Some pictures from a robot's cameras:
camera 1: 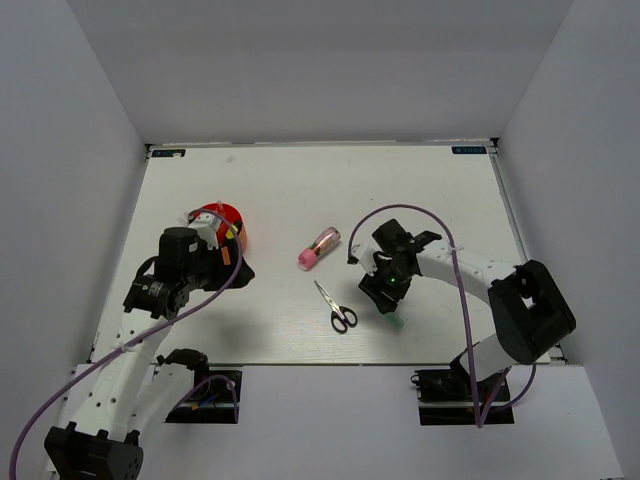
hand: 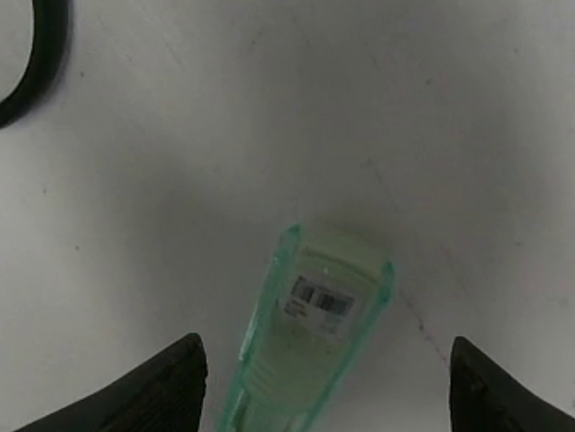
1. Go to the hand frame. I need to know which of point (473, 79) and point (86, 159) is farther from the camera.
point (86, 159)
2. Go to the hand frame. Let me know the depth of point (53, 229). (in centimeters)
16.9
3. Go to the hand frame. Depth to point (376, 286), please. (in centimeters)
14.3
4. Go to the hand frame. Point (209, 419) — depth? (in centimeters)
19.1
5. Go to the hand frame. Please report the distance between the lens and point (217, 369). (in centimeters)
18.0
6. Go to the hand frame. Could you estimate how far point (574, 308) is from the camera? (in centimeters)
14.5
